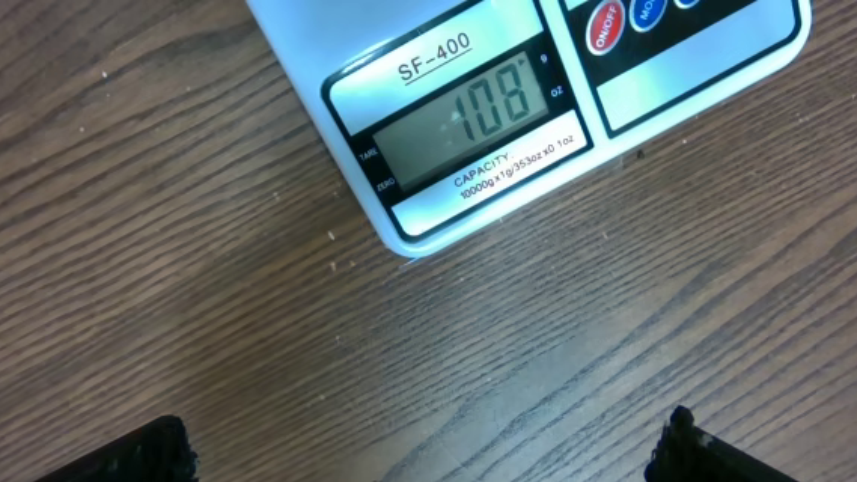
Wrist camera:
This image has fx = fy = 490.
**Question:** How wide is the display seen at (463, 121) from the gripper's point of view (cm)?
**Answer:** Maybe 2.0 cm.

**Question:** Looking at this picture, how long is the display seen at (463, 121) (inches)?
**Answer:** Around 2.0 in long.

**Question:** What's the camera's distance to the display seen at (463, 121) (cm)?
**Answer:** It's roughly 14.7 cm from the lens.

